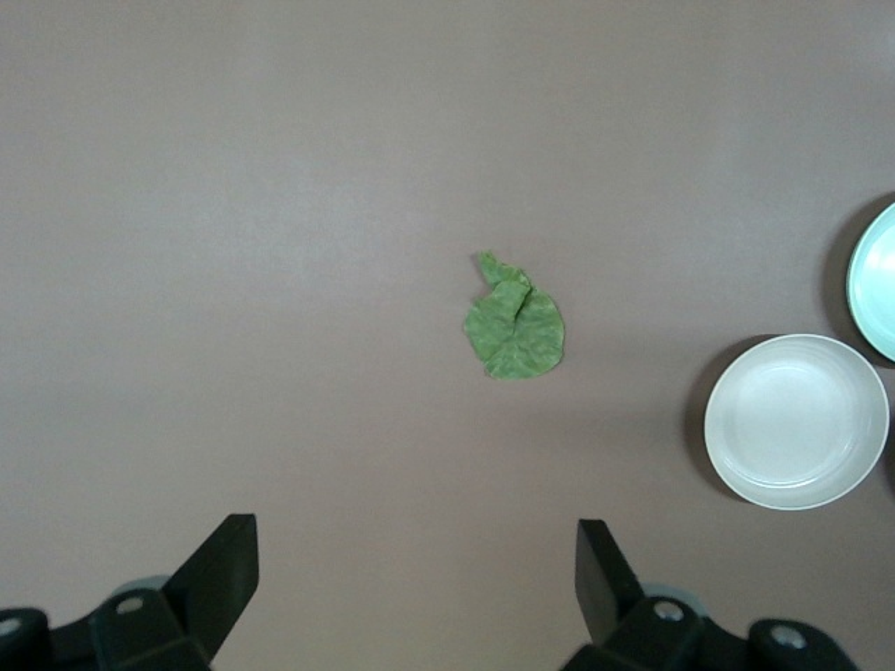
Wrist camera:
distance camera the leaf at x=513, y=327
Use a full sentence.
From the viewpoint of this photo, the leaf at x=513, y=327 is 23.8 in away.

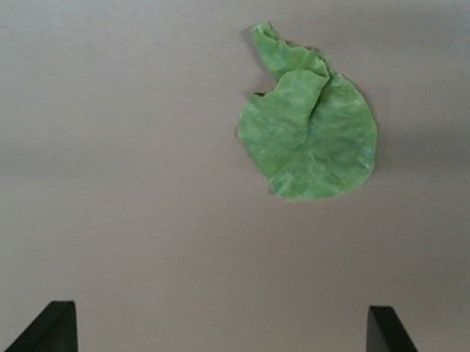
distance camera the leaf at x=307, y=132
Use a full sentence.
From the viewpoint of this photo, the leaf at x=307, y=132 is 15.4 in away.

